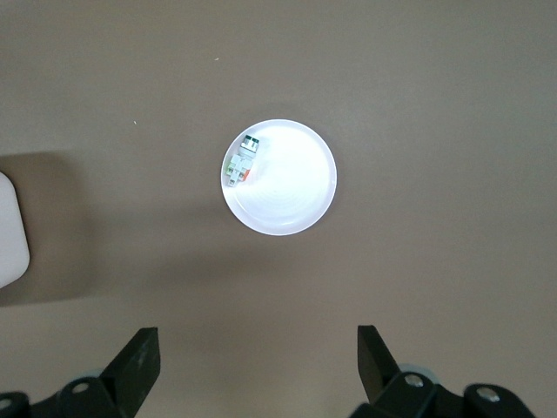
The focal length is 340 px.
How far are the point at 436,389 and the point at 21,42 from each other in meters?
0.703

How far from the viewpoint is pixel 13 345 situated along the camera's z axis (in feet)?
1.981

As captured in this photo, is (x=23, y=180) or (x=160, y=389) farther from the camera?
(x=160, y=389)

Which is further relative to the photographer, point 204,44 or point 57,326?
point 57,326

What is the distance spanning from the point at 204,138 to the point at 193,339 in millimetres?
351

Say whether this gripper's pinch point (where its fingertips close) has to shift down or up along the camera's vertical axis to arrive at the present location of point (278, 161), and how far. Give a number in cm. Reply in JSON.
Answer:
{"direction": "up", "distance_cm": 13.9}

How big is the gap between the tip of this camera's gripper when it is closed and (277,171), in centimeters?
40.4

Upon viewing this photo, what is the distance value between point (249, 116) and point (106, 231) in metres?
0.310

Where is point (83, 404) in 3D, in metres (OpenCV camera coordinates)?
(-0.057, 0.056, 0.096)

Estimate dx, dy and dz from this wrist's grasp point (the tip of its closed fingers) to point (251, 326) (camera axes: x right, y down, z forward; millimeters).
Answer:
(-41, 145, 427)

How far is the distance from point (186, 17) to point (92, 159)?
0.274m

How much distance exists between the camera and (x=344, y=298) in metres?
0.581

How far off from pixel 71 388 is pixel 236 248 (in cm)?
46.9

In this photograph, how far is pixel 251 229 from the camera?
1.856 ft

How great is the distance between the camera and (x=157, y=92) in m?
0.537

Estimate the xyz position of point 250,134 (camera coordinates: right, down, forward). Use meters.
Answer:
(-0.048, -0.120, 0.536)

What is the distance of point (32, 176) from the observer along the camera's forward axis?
55.9 cm

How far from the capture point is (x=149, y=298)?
58.7 centimetres

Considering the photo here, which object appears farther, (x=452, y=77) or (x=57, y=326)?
(x=57, y=326)

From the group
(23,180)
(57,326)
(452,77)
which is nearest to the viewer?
(452,77)

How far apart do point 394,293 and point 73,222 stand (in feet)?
1.847

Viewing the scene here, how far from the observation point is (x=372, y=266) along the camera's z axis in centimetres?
57.2

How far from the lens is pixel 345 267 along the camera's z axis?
1.879 feet

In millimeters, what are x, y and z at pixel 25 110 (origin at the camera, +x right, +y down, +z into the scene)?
(-415, -163, 544)

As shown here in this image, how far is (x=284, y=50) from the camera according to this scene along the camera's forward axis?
1.718ft

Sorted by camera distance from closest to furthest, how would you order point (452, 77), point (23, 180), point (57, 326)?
point (452, 77), point (23, 180), point (57, 326)

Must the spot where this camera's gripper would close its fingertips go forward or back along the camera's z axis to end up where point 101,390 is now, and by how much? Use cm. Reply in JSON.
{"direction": "back", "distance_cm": 6.2}
